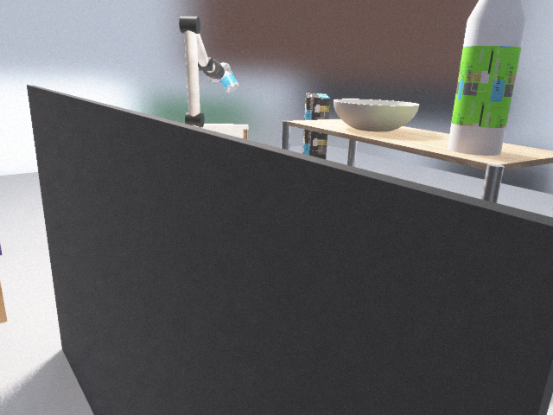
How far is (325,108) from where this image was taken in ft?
3.500

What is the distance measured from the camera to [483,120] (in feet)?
2.035

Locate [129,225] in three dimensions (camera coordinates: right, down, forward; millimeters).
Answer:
(-311, 37, 916)

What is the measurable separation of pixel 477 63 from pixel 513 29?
0.058 meters

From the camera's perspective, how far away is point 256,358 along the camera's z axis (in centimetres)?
58.3

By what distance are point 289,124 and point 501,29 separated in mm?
472

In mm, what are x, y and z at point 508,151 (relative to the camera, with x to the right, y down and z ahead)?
(360, -87, 674)

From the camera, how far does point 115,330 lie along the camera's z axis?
1.146m

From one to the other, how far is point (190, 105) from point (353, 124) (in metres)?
0.832

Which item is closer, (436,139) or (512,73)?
(512,73)

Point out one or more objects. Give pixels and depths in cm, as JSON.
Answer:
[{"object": "bowl", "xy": [375, 113], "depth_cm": 79.5}]

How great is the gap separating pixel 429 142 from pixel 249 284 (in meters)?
0.405

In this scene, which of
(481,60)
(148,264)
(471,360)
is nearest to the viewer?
(471,360)

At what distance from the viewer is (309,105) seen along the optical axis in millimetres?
1067

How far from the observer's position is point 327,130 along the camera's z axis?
2.798 feet

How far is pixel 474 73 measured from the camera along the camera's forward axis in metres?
0.612

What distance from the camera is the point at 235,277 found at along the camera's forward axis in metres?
0.592

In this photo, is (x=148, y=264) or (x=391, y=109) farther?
(x=148, y=264)
